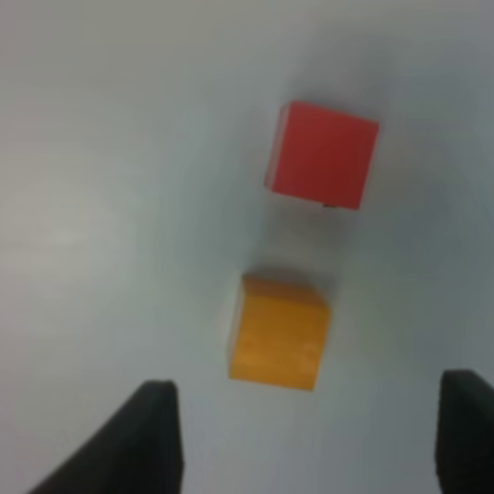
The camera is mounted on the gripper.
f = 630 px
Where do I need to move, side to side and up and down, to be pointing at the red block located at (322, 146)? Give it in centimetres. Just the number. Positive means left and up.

[-2.1, 0.8]

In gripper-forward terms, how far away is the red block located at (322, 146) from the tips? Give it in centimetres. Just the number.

17.4

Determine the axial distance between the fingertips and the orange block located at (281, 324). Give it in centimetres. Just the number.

15.2

